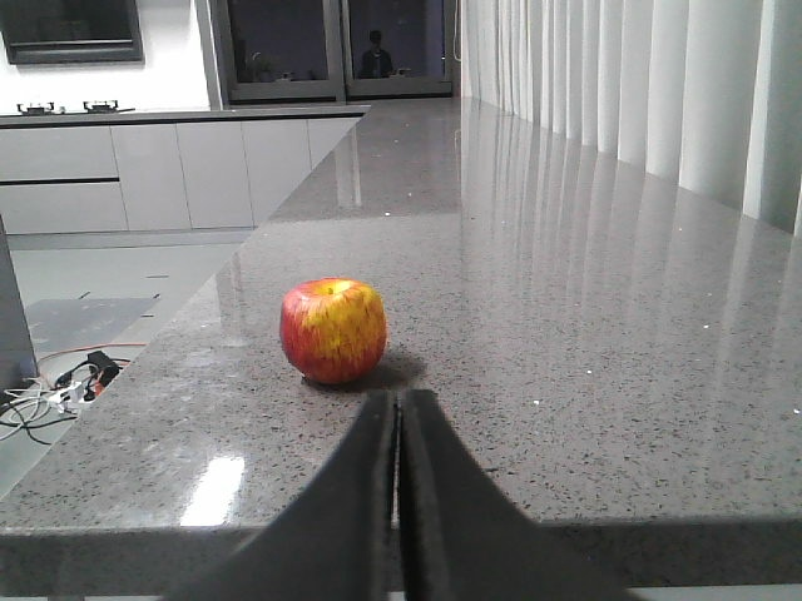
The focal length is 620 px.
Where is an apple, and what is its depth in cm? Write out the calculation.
Location: (335, 328)
Edges: (280, 331), (387, 331)
Apparent span = 387 − 280 = 107 px
Physical span ≈ 7.1 cm
Depth = focal length × physical span / apparent span = 620 × 7.1 / 107 = 41.1 cm
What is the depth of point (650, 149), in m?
1.152
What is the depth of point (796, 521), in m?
0.282
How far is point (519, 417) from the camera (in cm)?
37.1
